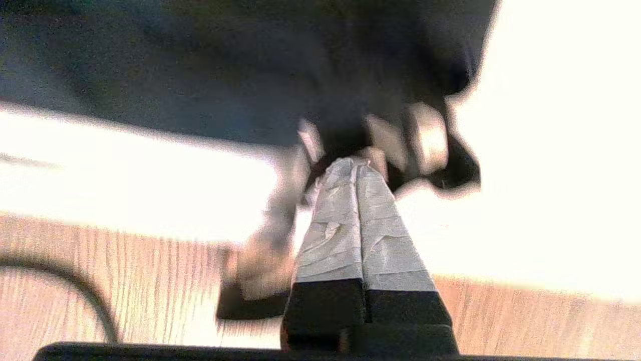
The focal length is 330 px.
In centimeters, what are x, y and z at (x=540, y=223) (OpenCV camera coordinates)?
(21.5, 3.7, 31.6)

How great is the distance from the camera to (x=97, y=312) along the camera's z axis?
10.35 inches

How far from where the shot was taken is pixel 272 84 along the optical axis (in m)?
0.20

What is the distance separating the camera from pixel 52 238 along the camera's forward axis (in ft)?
0.80

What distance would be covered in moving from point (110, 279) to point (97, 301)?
21 millimetres

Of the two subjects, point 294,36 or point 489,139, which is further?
point 489,139

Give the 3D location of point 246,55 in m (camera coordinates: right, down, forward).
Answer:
(-0.042, -0.074, 0.188)

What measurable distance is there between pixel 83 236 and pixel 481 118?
0.32 metres

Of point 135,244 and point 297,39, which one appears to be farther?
point 135,244

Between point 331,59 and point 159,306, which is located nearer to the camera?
point 331,59

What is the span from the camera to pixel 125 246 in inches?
10.15

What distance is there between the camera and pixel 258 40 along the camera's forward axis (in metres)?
0.18

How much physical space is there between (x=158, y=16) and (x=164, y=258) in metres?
0.18

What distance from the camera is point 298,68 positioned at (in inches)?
7.65

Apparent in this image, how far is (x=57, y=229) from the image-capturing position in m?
0.24

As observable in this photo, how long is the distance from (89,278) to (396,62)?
0.912 ft

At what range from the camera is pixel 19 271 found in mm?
241

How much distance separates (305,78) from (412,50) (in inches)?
2.74

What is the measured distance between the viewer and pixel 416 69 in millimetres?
208

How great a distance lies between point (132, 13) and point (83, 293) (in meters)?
0.21

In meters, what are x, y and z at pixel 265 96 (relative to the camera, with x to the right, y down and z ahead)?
(-0.033, -0.053, 0.194)
